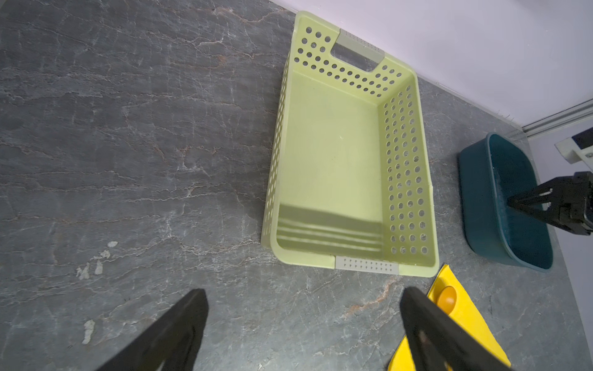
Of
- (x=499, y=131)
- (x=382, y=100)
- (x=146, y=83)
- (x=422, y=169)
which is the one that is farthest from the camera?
(x=499, y=131)

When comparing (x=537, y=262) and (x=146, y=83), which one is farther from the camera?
(x=537, y=262)

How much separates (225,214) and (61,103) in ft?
0.654

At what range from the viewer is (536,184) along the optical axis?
44.1 centimetres

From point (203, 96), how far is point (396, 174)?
0.990 feet

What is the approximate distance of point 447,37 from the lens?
0.448m

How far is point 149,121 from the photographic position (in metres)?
0.246

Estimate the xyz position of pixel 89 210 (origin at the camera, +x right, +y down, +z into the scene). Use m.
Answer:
(-0.208, 0.025, 0.205)

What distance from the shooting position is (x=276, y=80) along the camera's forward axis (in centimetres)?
33.2

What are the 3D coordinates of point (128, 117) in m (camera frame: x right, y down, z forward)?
(-0.197, -0.070, 0.238)

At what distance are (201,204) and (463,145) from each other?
1.872 feet

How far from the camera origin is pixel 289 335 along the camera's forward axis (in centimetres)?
24.3

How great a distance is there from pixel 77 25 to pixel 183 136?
0.168m

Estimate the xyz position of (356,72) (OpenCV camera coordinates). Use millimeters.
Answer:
(92, -169, 344)

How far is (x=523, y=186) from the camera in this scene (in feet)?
1.504

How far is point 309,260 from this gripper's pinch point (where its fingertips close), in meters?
0.096

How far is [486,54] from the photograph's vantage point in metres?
0.478

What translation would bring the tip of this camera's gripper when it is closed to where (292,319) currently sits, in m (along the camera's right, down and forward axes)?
(-0.008, 0.102, 0.155)

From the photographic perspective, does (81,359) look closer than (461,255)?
Yes

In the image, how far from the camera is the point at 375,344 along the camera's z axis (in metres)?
0.280

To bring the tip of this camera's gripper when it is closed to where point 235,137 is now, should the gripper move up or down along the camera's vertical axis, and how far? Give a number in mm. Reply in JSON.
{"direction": "up", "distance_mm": 108}

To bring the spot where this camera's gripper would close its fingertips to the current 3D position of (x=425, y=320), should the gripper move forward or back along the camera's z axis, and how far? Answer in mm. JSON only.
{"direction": "back", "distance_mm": 23}

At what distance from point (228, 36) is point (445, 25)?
43.1cm

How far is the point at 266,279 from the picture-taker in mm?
250

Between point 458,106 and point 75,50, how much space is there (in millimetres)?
727

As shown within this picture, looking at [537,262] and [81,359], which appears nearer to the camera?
[81,359]

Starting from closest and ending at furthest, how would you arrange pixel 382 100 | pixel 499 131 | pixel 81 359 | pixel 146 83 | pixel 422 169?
pixel 81 359 → pixel 146 83 → pixel 422 169 → pixel 382 100 → pixel 499 131
